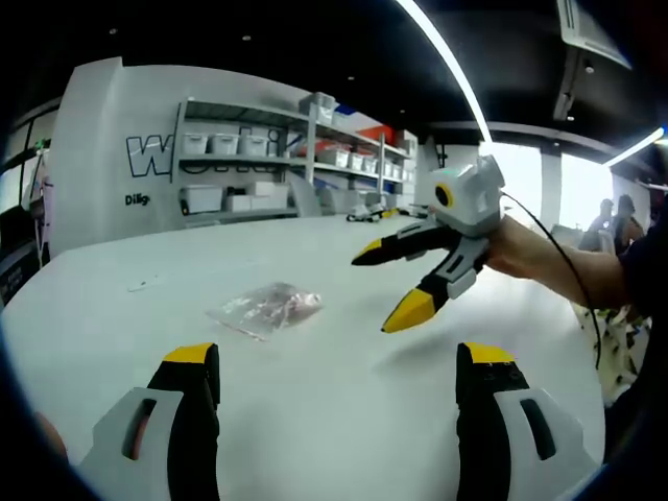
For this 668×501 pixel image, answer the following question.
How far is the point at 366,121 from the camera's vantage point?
3.975m

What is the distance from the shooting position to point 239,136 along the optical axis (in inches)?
79.12

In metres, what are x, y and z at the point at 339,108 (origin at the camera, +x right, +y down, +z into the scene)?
(0.026, -2.613, 3.419)

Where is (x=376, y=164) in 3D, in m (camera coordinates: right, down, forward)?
(0.668, -1.538, 3.649)

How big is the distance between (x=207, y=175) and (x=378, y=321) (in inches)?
109.28

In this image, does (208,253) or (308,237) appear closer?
(208,253)

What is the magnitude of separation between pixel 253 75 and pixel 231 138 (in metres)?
1.361

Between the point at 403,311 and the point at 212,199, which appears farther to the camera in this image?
the point at 212,199

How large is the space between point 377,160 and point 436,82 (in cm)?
185.7

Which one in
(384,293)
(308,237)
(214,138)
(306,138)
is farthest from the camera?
(306,138)

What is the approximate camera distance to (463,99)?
2.946m

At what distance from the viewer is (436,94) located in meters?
3.034

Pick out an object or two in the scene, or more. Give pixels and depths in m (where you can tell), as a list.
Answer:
- white bench [334,418]: 0.126 m
- resealable bag [265,308]

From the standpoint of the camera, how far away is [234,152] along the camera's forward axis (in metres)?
2.012

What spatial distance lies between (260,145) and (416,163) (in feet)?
13.853

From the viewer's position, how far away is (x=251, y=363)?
0.569 ft

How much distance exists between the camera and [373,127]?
412.4 centimetres

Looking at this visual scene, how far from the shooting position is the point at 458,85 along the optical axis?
2529 mm
